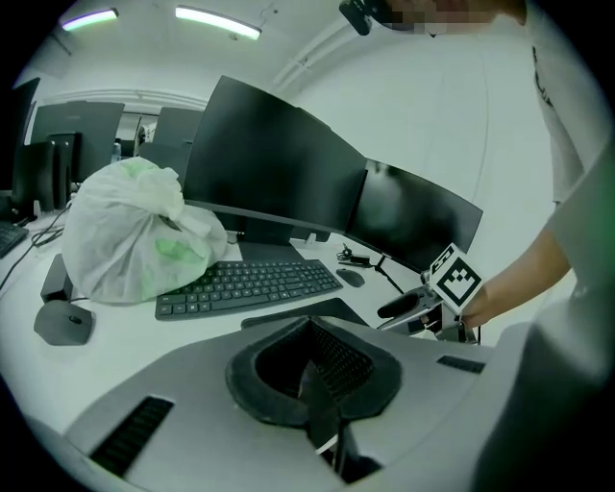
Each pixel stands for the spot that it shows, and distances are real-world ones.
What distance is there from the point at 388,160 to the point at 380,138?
20.4cm

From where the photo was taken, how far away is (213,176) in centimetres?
27.5

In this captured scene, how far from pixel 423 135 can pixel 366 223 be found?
662 mm

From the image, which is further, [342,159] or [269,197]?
[342,159]

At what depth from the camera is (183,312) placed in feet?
0.546

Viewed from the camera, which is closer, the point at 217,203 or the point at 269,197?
the point at 217,203

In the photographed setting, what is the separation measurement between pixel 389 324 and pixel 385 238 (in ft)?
1.456

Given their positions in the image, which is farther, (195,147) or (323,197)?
(323,197)

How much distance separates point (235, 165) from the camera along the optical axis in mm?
292

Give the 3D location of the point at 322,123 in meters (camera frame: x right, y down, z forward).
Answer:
(0.041, -0.363, 0.355)

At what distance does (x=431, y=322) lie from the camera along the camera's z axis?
0.168 meters

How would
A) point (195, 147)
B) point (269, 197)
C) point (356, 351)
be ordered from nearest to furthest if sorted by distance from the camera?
point (356, 351), point (195, 147), point (269, 197)

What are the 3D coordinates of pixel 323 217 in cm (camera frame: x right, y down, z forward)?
(5.1, -9.7, 49.6)

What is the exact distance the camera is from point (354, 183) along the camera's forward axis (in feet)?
1.678

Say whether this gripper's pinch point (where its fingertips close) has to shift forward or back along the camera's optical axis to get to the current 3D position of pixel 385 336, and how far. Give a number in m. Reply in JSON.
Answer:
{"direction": "back", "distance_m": 0.042}

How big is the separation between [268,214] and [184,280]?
0.854ft

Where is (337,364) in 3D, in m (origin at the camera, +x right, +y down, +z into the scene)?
(0.017, 0.068, 0.068)

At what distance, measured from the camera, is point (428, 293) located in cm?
19.8

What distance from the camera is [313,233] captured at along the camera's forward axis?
683mm

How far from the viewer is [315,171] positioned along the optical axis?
41.0 centimetres

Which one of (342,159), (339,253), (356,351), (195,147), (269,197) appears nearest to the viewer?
(356,351)

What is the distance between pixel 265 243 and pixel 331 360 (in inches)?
18.41

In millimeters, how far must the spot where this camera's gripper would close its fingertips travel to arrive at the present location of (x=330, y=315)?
216

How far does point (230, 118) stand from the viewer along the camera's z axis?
0.238m

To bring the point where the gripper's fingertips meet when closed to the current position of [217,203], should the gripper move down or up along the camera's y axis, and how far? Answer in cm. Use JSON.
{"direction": "up", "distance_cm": 15.3}

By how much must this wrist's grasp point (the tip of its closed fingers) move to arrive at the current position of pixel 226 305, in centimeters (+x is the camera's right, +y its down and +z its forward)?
(-14.7, 4.8, 10.6)

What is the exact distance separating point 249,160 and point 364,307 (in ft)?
1.586
